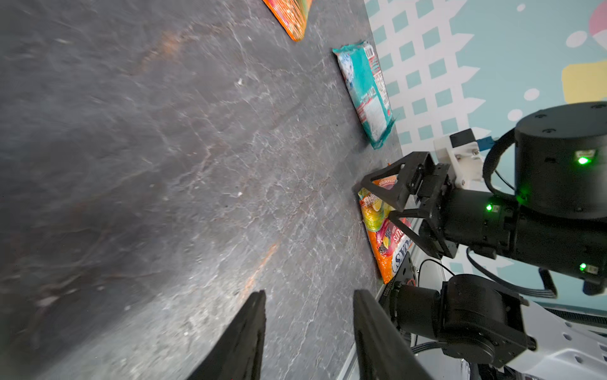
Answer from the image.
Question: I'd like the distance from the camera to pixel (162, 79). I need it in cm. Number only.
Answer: 14.5

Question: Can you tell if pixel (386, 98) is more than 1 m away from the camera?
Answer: No.

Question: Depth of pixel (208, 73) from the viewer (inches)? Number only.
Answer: 6.7

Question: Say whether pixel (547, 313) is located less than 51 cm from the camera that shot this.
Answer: Yes.

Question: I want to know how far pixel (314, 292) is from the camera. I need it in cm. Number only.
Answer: 22.3

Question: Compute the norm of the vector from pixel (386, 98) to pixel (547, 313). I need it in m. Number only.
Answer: 0.351

